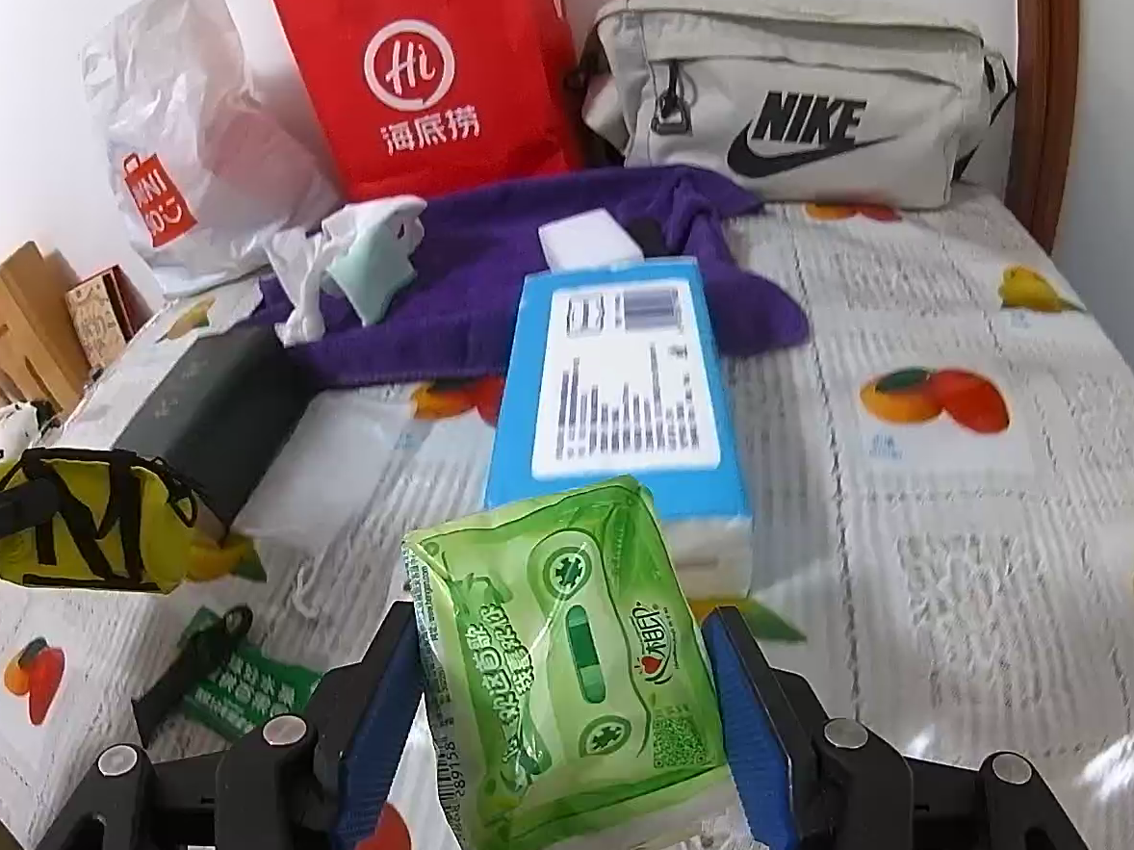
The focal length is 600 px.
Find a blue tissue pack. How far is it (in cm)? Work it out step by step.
Position in the image: (614, 386)
Edge pixels: (497, 428), (733, 428)
Size in the image = 733 - 497 = 236 px
True size ~ 8.6 cm
Distance = focal length * true size / size in the image = 600 * 8.6 / 236 = 21.9 cm
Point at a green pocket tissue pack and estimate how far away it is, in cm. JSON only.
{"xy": [572, 708], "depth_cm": 9.5}
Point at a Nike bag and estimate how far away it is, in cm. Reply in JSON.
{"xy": [796, 99], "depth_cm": 36.6}
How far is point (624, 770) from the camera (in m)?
0.093
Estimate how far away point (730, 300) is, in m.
0.303
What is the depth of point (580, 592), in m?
0.102
